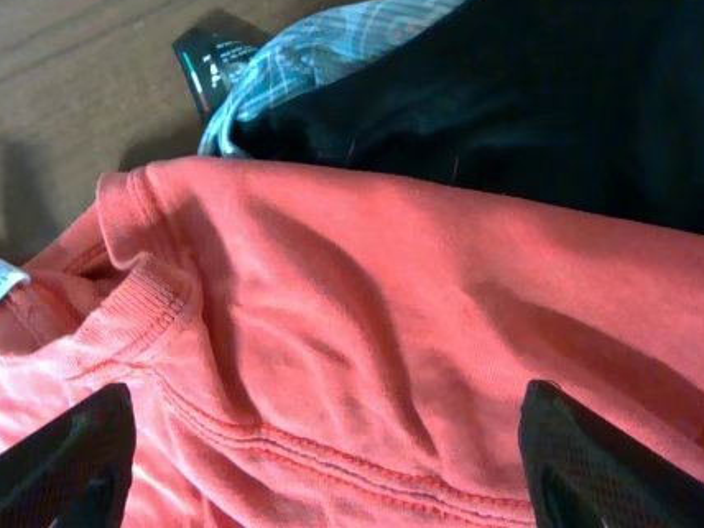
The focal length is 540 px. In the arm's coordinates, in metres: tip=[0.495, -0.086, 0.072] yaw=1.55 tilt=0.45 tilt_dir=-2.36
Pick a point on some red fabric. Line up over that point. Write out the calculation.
Red fabric: at (326, 313)
Where the gripper would land: (390, 333)
Gap right in the picture ≈ -0.017 m
Gap up in the picture ≈ 0.006 m
Picture right, in the arm's axes = (cos(yaw), sin(yaw)) = (cos(1.55), sin(1.55)) = (0.021, 1.000)
Picture up, in the arm's axes = (-sin(yaw), cos(yaw)) = (-1.000, 0.021)
Move = gap right × picture right + gap up × picture up = -0.017 × (0.021, 1.000) + 0.006 × (-1.000, 0.021) = (-0.006, -0.017) m
New position = tip + move = (0.495, -0.086) + (-0.006, -0.017) = (0.489, -0.103) m
Distance to move = √((-0.006)² + (-0.017)²) = 0.018 m
Lined up before moving (within 0.02 m)? 0.018 < 0.02, so yes
